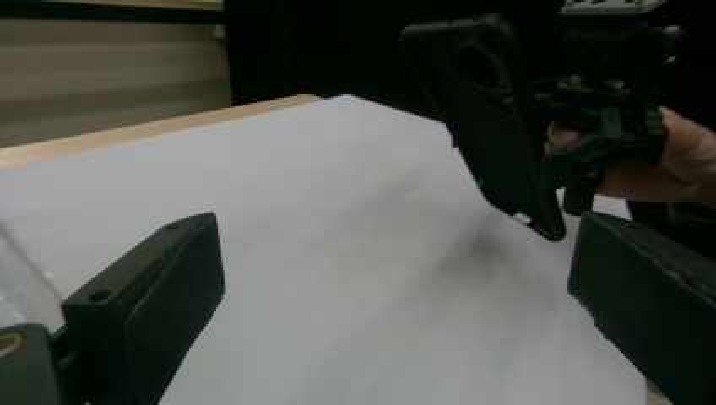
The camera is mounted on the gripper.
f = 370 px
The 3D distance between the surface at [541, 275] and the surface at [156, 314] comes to twenty-nine centimetres.
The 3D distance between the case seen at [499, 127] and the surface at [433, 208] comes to fifteen centimetres.
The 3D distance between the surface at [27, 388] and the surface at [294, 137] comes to forty-five centimetres.
